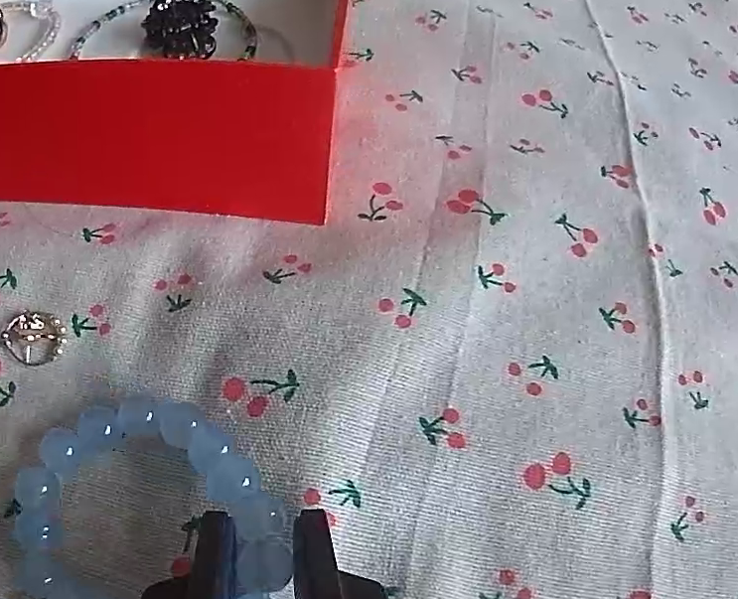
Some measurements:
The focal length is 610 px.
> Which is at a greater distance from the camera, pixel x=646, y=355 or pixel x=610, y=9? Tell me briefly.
Pixel x=610, y=9 is more distant.
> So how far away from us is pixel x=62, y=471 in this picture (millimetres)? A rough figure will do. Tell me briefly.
Depth: 131 millimetres.
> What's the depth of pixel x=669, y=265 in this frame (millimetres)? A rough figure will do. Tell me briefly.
Estimated at 191 millimetres.
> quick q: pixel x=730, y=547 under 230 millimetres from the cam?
Yes.
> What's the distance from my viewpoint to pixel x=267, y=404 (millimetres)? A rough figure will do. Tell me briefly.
Its depth is about 148 millimetres.
